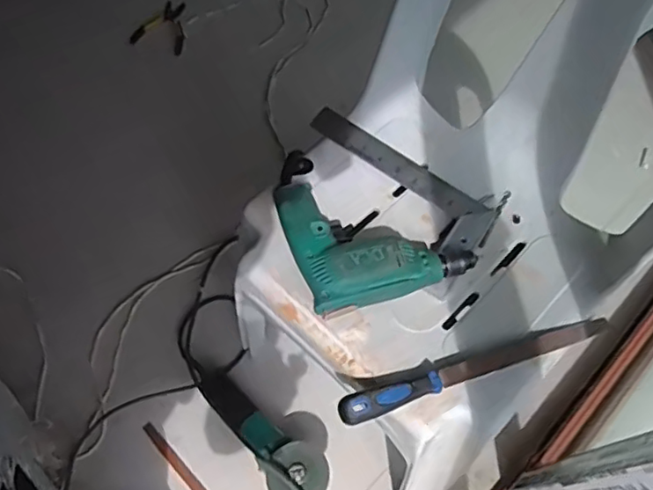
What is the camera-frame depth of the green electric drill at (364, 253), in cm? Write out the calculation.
Edges: (285, 161), (473, 268)
True size across the line of sight ~ 24.2 cm
Apparent size = sqrt((473 - 285)**2 + (268 - 161)**2) = 216 px
Focal length ~ 610 px
Distance = focal length * true size / apparent size = 610 * 24.2 / 216 = 68.3 cm
